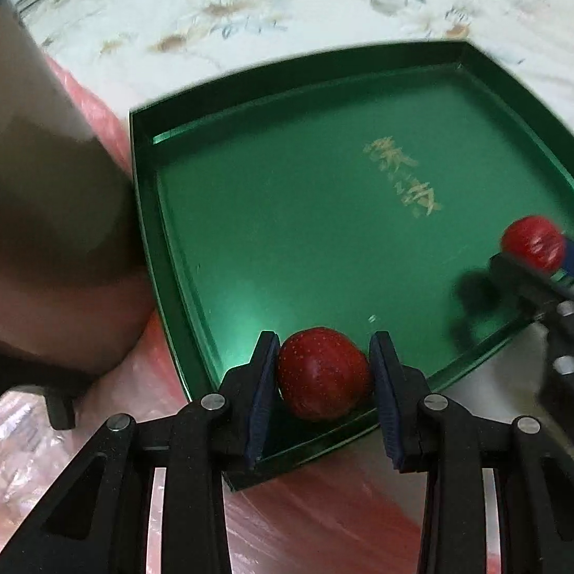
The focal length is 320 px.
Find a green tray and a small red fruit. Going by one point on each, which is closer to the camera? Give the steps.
Green tray: pixel (344, 190), depth ≈ 18.1 cm
Small red fruit: pixel (324, 376), depth ≈ 10.3 cm
Depths: 10.3 < 18.1
Closer to the camera: small red fruit
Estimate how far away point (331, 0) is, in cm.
31.2
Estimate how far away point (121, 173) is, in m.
0.14
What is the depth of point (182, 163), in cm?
18.7
